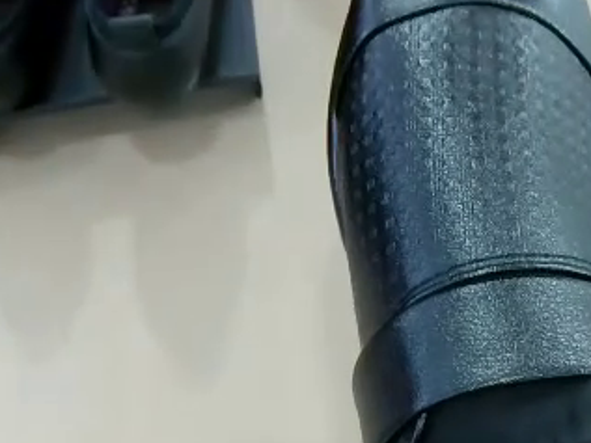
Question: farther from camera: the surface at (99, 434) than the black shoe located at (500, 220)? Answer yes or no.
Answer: Yes.

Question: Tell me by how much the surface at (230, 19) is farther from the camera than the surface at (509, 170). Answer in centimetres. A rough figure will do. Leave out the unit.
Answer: 34

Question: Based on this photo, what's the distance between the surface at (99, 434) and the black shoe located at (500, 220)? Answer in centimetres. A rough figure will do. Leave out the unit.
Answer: 38

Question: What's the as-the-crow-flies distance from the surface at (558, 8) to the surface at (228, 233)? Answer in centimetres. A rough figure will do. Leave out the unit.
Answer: 36

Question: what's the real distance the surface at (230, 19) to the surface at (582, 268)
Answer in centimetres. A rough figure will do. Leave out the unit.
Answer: 39

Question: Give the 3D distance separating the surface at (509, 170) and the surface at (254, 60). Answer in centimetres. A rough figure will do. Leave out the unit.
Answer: 36

